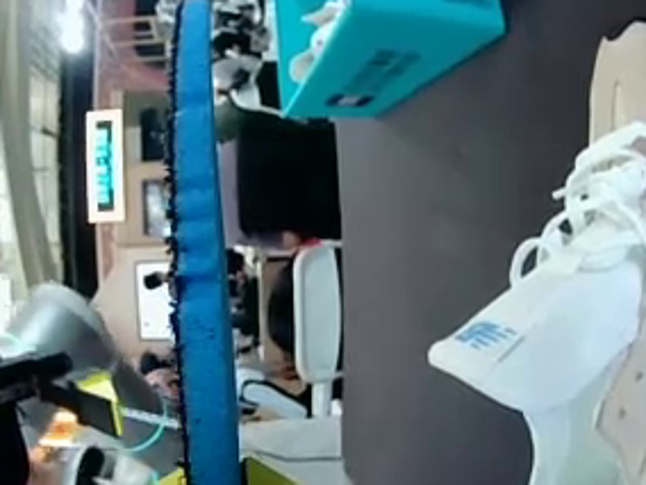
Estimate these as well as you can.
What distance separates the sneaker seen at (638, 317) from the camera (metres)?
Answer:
Around 0.150 meters.
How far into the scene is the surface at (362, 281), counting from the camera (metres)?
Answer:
Around 0.816 meters.
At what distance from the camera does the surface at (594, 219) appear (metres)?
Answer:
Around 0.185 meters.
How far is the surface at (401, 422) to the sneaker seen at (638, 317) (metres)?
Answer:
Around 0.537 meters.
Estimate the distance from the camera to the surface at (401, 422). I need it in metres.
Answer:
Around 0.638 meters.
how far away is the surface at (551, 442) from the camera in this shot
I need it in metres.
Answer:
Around 0.215 meters.
